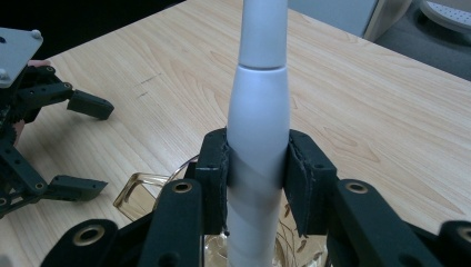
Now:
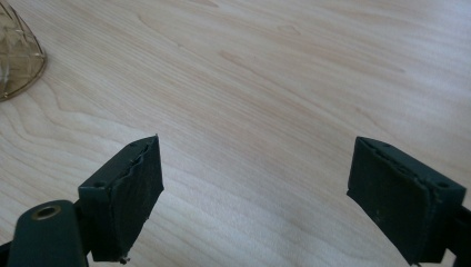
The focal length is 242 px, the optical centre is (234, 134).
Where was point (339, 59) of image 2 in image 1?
out of view
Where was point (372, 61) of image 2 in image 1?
out of view
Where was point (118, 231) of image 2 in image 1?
on the gripper
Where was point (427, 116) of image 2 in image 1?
out of view
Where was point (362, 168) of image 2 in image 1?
on the gripper
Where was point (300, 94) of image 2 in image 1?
out of view
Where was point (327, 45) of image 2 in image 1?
out of view
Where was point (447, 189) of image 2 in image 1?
on the gripper
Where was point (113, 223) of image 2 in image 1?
on the gripper
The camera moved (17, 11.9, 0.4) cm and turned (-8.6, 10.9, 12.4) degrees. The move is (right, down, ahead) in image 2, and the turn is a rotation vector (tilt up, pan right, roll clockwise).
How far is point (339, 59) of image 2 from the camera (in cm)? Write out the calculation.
Match in image 1: out of view, so can't triangulate
Depth ≈ 20.4 cm
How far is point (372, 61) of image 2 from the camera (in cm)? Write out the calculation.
Match in image 1: out of view, so can't triangulate
Depth ≈ 20.4 cm
